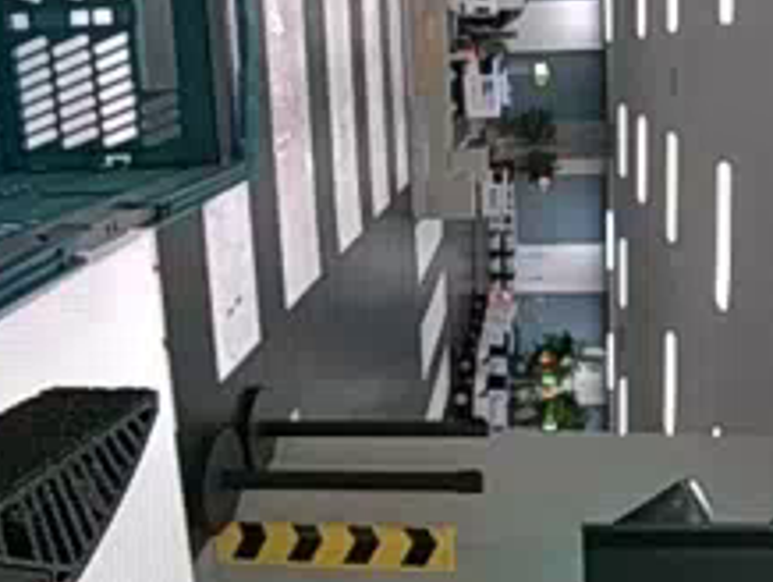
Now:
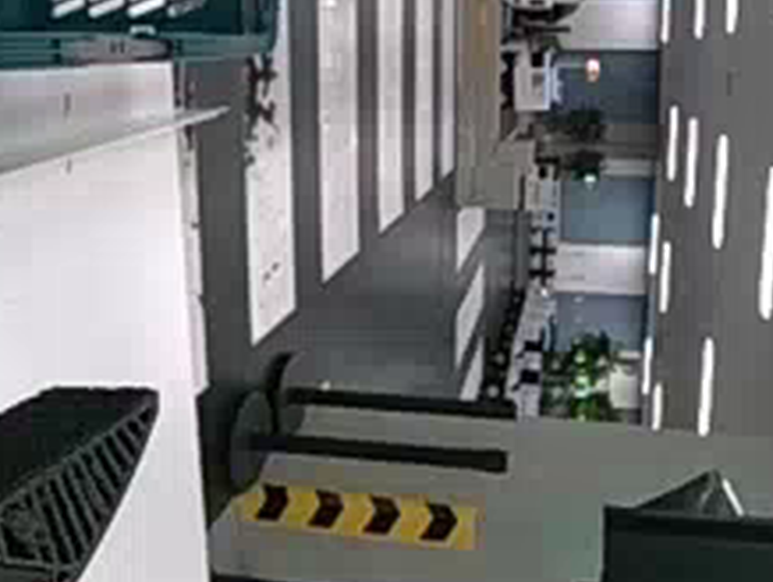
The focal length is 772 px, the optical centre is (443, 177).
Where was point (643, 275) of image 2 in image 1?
[601, 271]
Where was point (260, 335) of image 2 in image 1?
[227, 371]
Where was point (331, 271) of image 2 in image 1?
[294, 298]
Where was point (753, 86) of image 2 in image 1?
[697, 84]
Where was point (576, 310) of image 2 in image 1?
[538, 311]
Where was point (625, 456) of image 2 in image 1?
[597, 464]
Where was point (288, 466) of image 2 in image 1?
[262, 503]
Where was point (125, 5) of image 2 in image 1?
[99, 126]
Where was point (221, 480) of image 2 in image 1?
[196, 523]
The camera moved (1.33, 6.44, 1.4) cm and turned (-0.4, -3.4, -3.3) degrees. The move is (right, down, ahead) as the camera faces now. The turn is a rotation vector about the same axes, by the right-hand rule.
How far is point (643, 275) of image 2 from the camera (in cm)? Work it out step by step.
In image 1: (601, 271)
Lens distortion: small
Without the rotation = (601, 271) rotated by (0.4, 3.4, 3.3) degrees = (644, 277)
Parallax in y = 277 − 275 = 2 px, too small to triangulate
Depth ≈ 1301.6 cm
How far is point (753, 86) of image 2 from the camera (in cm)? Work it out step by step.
In image 1: (697, 84)
Lens distortion: small
Without the rotation = (697, 84) rotated by (0.4, 3.4, 3.3) degrees = (754, 93)
Parallax in y = 93 − 86 = 7 px, too small to triangulate
Depth ≈ 713.8 cm
